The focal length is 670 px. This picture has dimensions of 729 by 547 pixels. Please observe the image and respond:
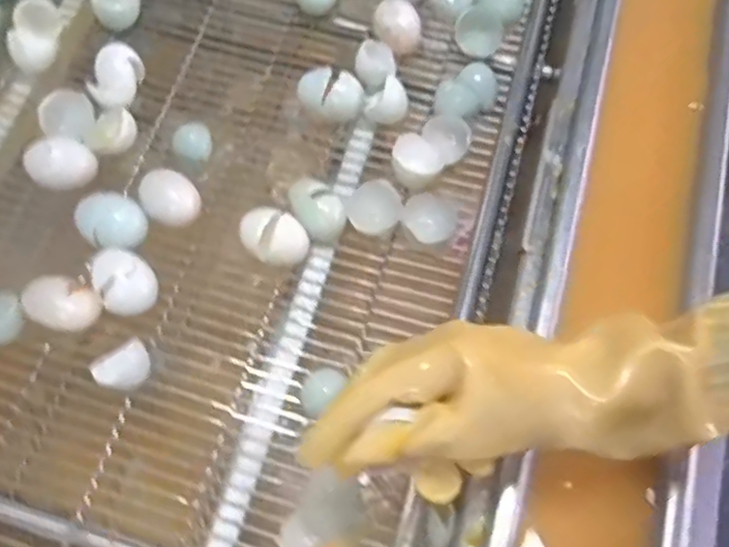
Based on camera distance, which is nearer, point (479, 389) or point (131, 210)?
point (479, 389)

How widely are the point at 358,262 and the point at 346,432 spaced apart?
0.25 m

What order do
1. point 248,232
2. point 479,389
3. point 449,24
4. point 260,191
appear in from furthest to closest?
point 260,191 > point 449,24 > point 248,232 > point 479,389

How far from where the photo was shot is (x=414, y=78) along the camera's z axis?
677 millimetres

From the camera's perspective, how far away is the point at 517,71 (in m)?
0.66

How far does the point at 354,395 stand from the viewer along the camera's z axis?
36.4cm

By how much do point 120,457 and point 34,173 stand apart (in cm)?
25.9

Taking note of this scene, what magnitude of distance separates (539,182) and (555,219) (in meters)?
0.05

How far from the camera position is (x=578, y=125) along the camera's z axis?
0.56 metres

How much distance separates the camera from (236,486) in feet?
1.70

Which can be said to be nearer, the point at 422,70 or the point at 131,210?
the point at 131,210

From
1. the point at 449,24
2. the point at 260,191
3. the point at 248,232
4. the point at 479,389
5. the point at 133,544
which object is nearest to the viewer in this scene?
the point at 479,389

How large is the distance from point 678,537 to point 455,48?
18.57 inches

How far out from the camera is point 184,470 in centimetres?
51.9

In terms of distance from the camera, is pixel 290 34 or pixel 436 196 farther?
pixel 290 34

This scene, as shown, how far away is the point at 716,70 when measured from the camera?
57.1cm

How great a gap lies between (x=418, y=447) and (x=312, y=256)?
26.6 centimetres

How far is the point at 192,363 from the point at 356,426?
23.4 centimetres

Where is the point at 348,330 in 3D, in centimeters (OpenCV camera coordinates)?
(-1.3, 4.8, 56.4)

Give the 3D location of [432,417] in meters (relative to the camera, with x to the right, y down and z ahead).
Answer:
(0.035, 0.075, 0.350)

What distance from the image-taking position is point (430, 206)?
597 millimetres

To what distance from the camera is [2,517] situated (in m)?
0.51

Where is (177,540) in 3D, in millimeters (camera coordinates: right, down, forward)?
(-141, 201, 500)
